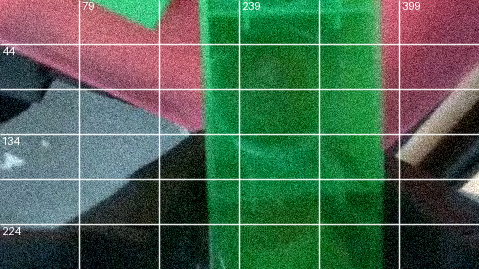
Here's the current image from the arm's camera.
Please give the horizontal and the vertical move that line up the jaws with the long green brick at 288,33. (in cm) Right: 0.1 cm and up: 3.2 cm.
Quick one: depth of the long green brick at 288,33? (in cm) Approx. 9.0 cm.
